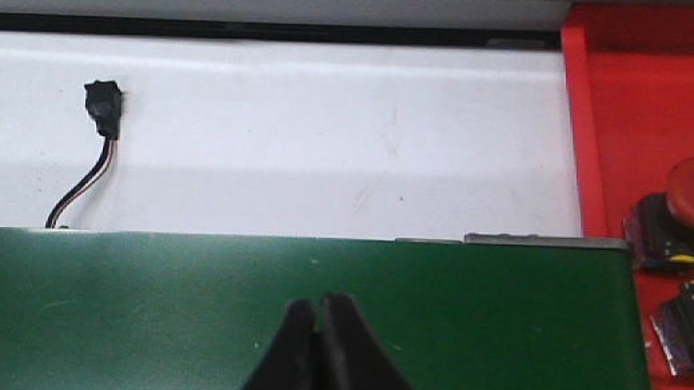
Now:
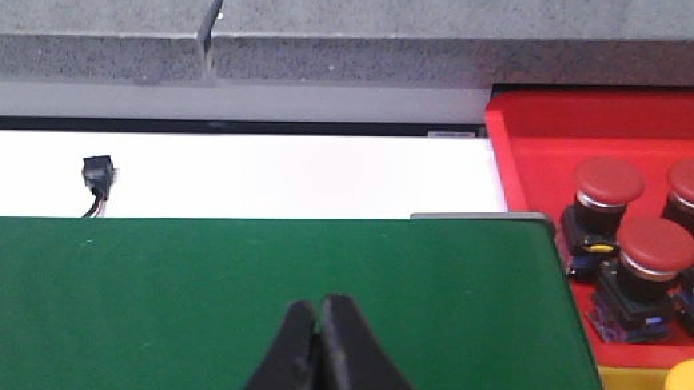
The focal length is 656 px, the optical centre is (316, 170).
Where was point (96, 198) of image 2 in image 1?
[106, 139]
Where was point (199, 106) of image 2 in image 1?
[212, 9]
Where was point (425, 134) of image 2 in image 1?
[483, 43]
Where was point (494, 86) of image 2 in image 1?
[579, 2]
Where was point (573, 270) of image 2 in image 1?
[645, 267]
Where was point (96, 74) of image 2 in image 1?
out of view
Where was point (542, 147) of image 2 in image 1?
[626, 70]
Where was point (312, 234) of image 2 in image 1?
[350, 264]
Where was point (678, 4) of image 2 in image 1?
out of view
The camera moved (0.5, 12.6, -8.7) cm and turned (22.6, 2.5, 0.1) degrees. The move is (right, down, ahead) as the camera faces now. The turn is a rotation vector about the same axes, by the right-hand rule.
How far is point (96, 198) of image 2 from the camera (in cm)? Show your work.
In image 1: (106, 139)
Lens distortion: small
Without the rotation = (106, 139) rotated by (-22.6, -2.5, -0.1) degrees = (59, 410)
Disparity in y = 410 - 198 = 212 px
Pixels from centre = 410 - 170 = 240 px
Depth = (focal length × move down - pixels from centre × move ahead) / disparity = (656 × 12.6 - 240 × (-8.7)) / 212 = (8265.6 - (-2088)) / 212 = 10353.6 / 212 = 48.8 cm
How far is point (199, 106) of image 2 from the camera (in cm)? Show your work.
In image 1: (212, 9)
Lens distortion: small
Without the rotation = (212, 9) rotated by (-22.6, -2.5, -0.1) degrees = (184, 272)
Disparity in y = 272 - 106 = 166 px
Pixels from centre = 272 - 170 = 102 px
Depth = (focal length × move down - pixels from centre × move ahead) / disparity = (656 × 12.6 - 102 × (-8.7)) / 166 = (8265.6 - (-887.4)) / 166 = 9153 / 166 = 55.1 cm
